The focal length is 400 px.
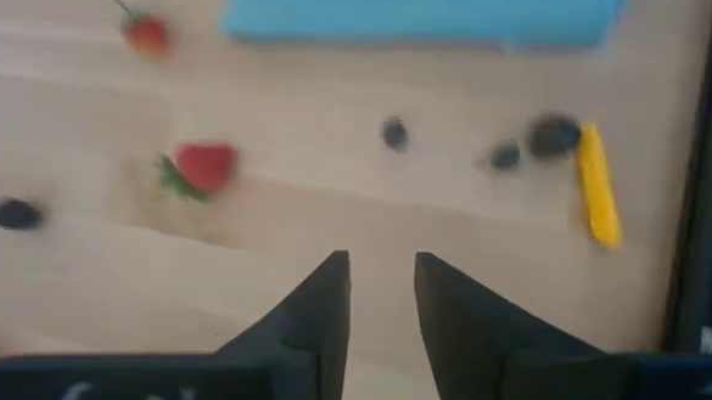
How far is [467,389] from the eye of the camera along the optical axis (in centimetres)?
7.2

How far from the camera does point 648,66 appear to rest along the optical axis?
0.214 metres

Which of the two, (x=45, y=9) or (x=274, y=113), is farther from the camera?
(x=45, y=9)

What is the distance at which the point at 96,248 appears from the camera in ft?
0.938

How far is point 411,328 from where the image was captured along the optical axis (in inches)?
9.34

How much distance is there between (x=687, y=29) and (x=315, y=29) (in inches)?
7.97

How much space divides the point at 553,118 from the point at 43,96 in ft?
1.190

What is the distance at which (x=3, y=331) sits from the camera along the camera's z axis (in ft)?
0.993

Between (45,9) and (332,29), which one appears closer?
(332,29)

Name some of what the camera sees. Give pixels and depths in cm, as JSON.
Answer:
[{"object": "orange stick", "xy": [598, 184], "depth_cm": 21.5}, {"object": "red berry", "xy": [202, 168], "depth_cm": 23.9}]

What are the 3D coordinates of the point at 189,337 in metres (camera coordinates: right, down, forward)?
(-0.115, 0.095, 0.269)

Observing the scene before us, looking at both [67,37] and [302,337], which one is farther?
[67,37]

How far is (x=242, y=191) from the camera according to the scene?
0.859ft

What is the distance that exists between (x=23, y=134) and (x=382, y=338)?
0.314 metres

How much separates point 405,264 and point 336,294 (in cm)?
16.6

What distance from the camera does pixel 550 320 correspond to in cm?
22.1

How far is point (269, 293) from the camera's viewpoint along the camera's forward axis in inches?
10.15

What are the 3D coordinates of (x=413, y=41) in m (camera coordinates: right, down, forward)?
(0.035, -0.096, 0.241)
